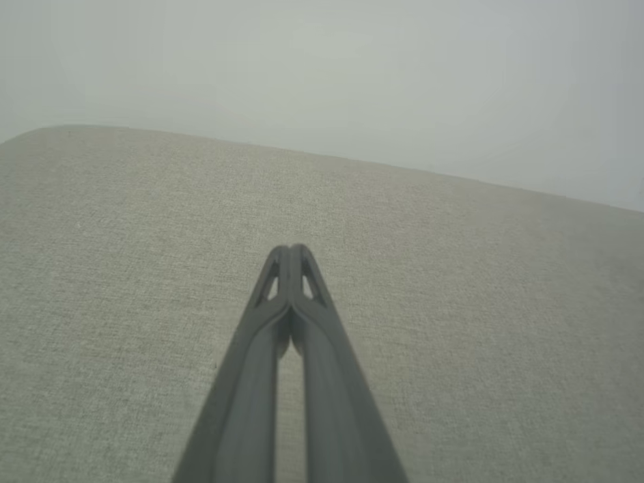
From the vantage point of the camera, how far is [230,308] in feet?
0.74

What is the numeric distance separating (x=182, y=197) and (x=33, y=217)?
123 mm

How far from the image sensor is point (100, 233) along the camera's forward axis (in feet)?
0.85

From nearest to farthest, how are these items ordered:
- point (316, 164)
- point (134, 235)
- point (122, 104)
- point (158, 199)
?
point (134, 235), point (158, 199), point (316, 164), point (122, 104)

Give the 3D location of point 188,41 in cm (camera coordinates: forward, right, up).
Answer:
(54.7, -22.8, 34.3)

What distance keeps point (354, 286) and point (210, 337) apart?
11.3 cm

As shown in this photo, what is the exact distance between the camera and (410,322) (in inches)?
9.81

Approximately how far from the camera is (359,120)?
63.3 centimetres

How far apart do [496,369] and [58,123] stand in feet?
2.69

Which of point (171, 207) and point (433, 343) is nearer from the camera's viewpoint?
point (433, 343)

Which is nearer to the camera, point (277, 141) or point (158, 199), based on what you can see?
point (158, 199)

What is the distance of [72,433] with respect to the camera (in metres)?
0.16

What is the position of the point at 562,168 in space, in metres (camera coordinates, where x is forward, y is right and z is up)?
(0.698, 0.488, 0.150)

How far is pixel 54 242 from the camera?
0.805ft

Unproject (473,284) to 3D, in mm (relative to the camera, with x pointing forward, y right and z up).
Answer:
(293, 128, -36)

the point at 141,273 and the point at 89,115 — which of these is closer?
the point at 141,273

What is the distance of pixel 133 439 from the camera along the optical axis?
16.1 centimetres

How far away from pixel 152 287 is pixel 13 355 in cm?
8.3

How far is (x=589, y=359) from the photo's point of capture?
254 millimetres

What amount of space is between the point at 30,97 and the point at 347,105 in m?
0.61

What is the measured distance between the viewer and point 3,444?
0.15 meters

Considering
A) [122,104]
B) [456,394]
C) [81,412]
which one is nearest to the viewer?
[81,412]

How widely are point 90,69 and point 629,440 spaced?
2.731 feet
